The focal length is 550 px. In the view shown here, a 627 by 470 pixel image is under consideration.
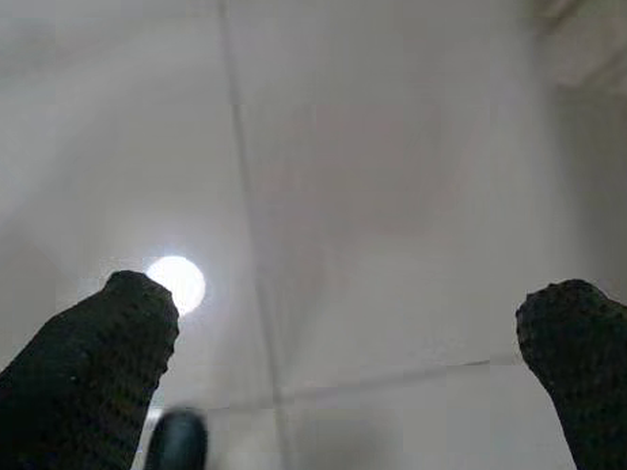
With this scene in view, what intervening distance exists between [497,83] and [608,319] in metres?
0.804

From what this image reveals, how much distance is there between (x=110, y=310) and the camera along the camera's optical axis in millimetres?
84

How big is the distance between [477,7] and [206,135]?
45.4cm

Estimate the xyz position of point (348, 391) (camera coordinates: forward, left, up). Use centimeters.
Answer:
(66.2, -4.1, -19.0)

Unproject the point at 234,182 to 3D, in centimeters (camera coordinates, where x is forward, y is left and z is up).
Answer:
(69.1, 10.0, 6.5)

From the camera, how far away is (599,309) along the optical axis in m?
0.084

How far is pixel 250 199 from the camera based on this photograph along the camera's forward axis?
691 millimetres

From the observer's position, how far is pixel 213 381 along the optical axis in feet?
2.102

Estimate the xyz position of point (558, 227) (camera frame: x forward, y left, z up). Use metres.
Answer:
(0.799, -0.356, 0.010)

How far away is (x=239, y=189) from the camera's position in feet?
2.266

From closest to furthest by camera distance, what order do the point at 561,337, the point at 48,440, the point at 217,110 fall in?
the point at 48,440 < the point at 561,337 < the point at 217,110

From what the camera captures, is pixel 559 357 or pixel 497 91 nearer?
pixel 559 357

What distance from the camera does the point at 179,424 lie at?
24.08 inches

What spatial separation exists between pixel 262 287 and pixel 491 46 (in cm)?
49.6

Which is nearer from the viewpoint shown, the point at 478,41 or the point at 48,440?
the point at 48,440

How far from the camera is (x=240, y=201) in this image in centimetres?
68.8

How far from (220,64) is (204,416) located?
0.440 m

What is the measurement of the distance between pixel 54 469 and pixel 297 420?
61.3cm

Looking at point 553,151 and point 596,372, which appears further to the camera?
point 553,151

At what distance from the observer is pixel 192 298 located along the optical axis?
2.152 ft

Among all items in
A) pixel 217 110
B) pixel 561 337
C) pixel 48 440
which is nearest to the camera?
pixel 48 440

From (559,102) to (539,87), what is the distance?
0.124ft

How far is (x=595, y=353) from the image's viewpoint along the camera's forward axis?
0.268 ft
